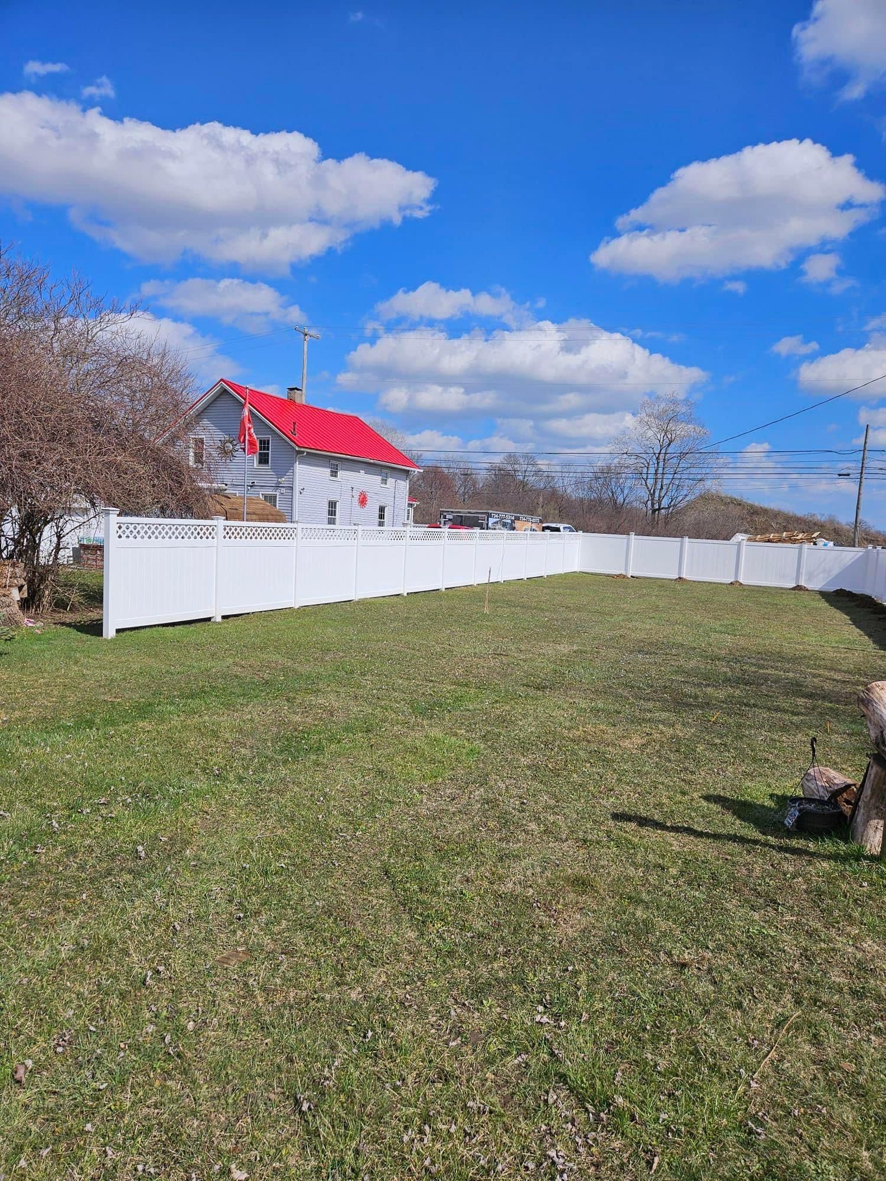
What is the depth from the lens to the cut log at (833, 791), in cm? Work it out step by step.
Opposite edges: (802, 776), (855, 800)
Actual size across the view ~ 31.3 cm
Apparent size = sqrt((855 - 802)**2 + (800 - 776)**2) = 58 px
Focal length ~ 720 px
Depth = focal length * actual size / apparent size = 720 * 31.3 / 58 = 388.6 cm
